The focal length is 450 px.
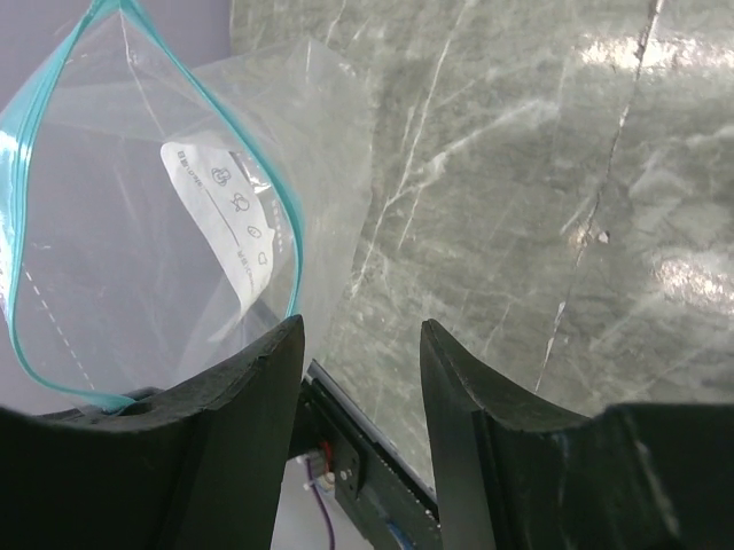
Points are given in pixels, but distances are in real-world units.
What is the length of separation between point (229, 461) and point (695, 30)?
0.724ft

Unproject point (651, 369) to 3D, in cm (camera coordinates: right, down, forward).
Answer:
(13.2, 4.6, 21.3)

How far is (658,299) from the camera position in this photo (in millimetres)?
205

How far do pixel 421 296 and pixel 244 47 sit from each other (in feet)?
1.247

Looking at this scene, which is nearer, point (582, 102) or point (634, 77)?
point (634, 77)

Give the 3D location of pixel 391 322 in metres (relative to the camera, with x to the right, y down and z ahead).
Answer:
(0.013, 0.042, 0.382)

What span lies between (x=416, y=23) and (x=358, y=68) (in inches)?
2.82

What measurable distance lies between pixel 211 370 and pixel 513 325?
21.5 cm

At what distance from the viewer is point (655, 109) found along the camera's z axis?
192 mm

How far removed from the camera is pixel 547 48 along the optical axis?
0.740ft

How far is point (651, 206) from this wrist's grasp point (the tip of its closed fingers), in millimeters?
147

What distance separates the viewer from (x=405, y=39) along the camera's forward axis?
306mm

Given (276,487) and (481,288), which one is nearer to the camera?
(276,487)

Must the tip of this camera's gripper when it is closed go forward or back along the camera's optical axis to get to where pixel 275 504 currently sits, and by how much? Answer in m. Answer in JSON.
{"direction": "back", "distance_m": 0.037}

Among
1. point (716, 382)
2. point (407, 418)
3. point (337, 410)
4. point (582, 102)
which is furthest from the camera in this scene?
point (337, 410)

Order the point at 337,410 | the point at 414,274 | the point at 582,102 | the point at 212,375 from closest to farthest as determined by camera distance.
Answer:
the point at 212,375, the point at 582,102, the point at 414,274, the point at 337,410

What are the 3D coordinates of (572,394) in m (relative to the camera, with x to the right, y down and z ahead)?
(0.110, 0.068, 0.250)

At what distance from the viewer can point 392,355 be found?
39.0cm

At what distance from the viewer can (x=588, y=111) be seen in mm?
215

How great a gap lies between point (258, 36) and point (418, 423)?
0.432 meters

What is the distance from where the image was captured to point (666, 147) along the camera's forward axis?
0.191 m

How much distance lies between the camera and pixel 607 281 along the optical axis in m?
0.223

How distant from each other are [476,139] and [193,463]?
0.825ft

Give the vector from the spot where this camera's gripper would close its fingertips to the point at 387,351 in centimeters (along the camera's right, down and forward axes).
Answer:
(1.5, 5.0, 24.6)

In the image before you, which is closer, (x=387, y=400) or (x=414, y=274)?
(x=414, y=274)

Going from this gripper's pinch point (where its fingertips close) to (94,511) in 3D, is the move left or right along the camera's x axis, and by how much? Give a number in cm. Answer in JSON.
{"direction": "left", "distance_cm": 2.4}

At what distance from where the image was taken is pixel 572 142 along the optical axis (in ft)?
0.735
